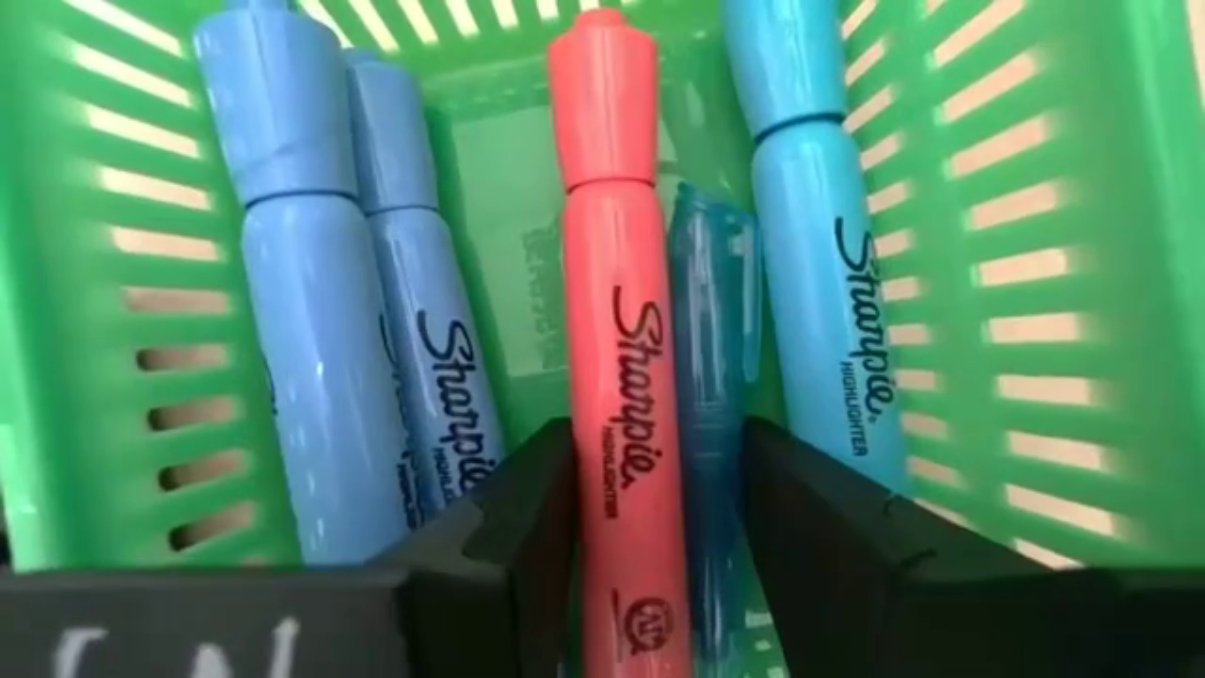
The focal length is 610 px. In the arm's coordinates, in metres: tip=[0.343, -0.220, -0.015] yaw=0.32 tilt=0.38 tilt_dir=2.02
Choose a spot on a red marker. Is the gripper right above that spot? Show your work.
Red marker: pixel (616, 322)
Where the gripper would land: (663, 450)
Gap right in the picture ≈ -0.009 m
Gap up in the picture ≈ 0.022 m
Picture right, in the arm's axes = (cos(yaw), sin(yaw)) = (cos(0.32), sin(0.32)) = (0.949, 0.315)
Picture up, in the arm's axes = (-sin(yaw), cos(yaw)) = (-0.315, 0.949)
Move = gap right × picture right + gap up × picture up = -0.009 × (0.949, 0.315) + 0.022 × (-0.315, 0.949) = (-0.015, 0.018) m
New position = tip + move = (0.343, -0.220) + (-0.015, 0.018) = (0.328, -0.202) m
Length of the move = √((-0.015)² + 0.018²) = 0.023 m
Lined up (within 0.02 m)? 0.023 ≥ 0.02, so no
